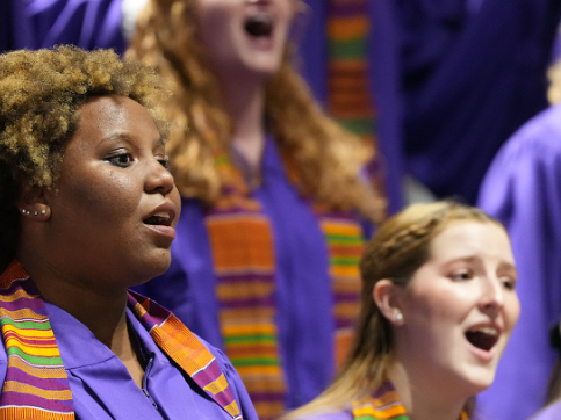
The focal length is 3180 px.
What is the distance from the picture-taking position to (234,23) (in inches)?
307

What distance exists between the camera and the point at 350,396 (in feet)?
21.3

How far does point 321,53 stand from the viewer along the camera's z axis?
30.0ft

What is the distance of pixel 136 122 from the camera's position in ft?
15.4

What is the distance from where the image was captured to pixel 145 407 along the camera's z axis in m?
4.50

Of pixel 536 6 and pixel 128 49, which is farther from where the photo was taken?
pixel 536 6

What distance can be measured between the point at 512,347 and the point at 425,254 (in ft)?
5.01

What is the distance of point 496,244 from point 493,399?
1513mm

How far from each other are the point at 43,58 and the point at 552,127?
3.94 m

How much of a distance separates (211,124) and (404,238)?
1.21 meters

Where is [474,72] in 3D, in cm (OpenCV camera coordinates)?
(60, -43, 984)

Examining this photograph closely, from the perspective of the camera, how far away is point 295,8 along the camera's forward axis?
8146 millimetres

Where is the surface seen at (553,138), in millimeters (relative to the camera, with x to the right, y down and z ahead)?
(725, -190, 8438)

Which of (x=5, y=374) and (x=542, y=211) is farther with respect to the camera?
(x=542, y=211)

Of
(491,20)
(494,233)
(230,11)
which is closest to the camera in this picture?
(494,233)

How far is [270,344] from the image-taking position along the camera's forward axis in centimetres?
745

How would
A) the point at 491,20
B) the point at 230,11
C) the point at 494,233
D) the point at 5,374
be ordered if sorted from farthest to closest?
the point at 491,20, the point at 230,11, the point at 494,233, the point at 5,374

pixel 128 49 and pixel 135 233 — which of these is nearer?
pixel 135 233

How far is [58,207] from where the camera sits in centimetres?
459

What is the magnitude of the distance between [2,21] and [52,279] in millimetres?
3596

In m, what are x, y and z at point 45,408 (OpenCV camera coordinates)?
(-0.31, 0.26, 4.22)

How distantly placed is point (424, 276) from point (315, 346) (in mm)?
1141

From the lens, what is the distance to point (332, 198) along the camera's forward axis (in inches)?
308
